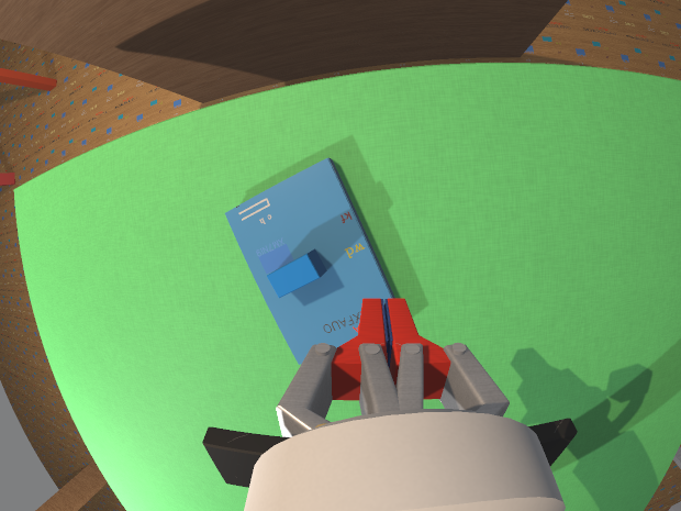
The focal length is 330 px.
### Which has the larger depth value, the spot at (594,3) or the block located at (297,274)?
The spot at (594,3) is further away.

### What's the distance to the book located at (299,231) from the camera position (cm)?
30.1 cm.

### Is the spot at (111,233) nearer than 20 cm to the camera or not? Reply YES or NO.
NO

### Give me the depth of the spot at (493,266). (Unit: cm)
Roughly 28.7 cm.

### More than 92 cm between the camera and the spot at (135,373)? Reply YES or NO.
NO

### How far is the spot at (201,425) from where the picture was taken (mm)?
400 mm, roughly.

